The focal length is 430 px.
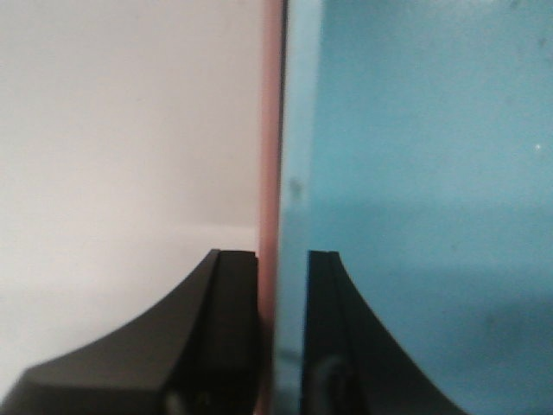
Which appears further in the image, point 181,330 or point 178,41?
point 178,41

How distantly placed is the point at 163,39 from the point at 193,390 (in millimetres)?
164

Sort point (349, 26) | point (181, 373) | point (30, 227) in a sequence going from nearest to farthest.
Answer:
point (181, 373) < point (349, 26) < point (30, 227)

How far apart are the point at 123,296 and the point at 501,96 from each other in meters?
0.204

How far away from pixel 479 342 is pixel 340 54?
15.0 cm

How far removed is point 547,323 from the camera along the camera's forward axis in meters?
0.202

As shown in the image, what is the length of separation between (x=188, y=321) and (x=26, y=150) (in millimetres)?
170

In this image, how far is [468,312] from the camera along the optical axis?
20.5 cm

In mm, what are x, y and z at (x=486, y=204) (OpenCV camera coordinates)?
(101, 7, 198)

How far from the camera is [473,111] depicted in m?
0.186

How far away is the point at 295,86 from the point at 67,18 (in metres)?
0.170

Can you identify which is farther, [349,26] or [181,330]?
[349,26]

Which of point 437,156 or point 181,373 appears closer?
point 181,373

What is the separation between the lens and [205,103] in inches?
7.90

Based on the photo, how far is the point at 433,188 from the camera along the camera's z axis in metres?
0.194

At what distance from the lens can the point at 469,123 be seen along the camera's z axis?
18.8 cm

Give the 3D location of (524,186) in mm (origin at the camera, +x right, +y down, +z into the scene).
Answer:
(116, -1, 193)

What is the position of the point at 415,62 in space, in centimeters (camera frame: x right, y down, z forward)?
(6.3, -5.4, 18.3)

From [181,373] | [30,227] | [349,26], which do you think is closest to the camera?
[181,373]

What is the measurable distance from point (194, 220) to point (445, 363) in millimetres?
137

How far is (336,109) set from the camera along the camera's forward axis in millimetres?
182

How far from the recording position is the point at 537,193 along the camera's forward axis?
0.631 feet

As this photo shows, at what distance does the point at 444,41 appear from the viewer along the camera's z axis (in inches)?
7.04
